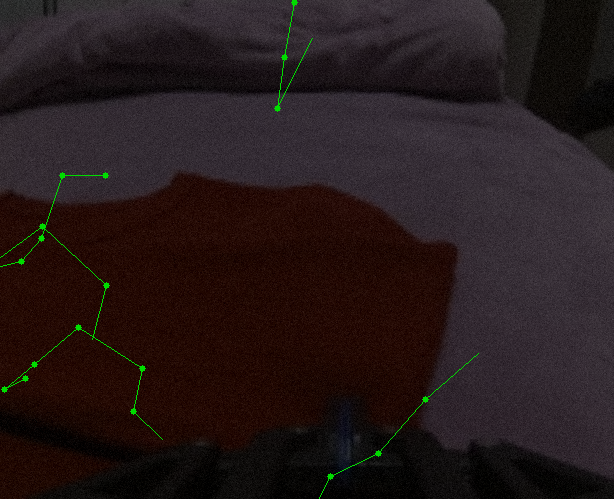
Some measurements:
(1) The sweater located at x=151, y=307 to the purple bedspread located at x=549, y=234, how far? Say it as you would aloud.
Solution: twenty-six centimetres
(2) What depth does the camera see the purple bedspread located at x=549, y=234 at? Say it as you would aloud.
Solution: twenty-eight centimetres
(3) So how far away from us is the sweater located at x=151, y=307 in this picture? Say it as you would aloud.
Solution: twenty centimetres
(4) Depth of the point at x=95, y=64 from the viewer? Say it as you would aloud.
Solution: sixty-six centimetres
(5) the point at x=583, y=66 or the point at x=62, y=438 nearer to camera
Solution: the point at x=62, y=438
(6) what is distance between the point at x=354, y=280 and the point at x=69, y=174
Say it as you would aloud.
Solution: thirty-one centimetres
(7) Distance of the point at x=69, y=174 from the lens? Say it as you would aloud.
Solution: thirty-seven centimetres
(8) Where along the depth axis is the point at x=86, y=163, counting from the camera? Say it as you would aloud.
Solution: thirty-nine centimetres
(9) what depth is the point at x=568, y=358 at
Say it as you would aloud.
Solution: eighteen centimetres
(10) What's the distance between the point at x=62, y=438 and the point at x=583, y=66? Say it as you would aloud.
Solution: three hundred eighteen centimetres
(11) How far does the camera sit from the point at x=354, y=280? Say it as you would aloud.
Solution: twenty-one centimetres
